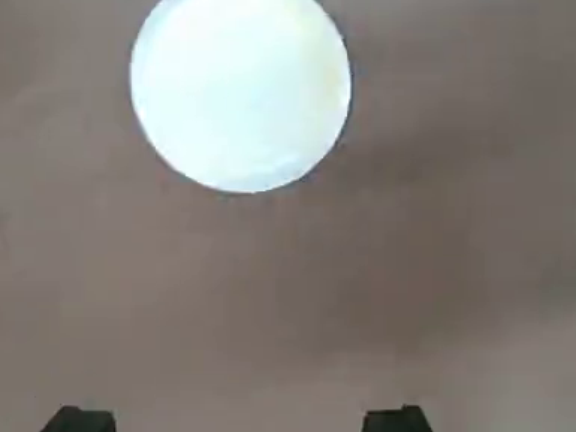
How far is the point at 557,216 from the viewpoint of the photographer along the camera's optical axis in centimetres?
53.7

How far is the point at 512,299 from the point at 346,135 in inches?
9.31

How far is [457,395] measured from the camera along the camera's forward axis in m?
0.620

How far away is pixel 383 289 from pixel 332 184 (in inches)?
4.78

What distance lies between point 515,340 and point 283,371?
243mm

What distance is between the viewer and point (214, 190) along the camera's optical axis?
0.545m

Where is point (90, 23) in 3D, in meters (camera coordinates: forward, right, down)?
(0.494, -0.168, -0.164)

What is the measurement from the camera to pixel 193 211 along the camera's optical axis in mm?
554

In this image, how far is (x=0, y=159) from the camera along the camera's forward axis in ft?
1.786

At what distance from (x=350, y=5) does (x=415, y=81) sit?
83mm

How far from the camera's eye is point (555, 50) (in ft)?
1.584

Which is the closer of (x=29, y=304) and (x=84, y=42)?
(x=84, y=42)

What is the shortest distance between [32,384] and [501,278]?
52.4cm

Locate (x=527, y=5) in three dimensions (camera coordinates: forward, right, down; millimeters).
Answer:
(471, 192, -169)

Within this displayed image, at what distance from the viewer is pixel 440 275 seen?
1.857 feet

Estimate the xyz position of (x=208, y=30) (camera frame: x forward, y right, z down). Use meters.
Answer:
(0.483, -0.066, -0.153)

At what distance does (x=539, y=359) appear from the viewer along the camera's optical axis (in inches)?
23.53

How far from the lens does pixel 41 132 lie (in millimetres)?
532

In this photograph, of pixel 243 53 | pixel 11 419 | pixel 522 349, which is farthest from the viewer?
pixel 11 419

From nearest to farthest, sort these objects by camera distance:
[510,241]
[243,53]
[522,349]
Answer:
[243,53] < [510,241] < [522,349]

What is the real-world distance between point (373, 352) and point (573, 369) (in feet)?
0.689

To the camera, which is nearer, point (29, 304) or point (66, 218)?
point (66, 218)

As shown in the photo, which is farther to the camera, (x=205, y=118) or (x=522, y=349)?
(x=522, y=349)
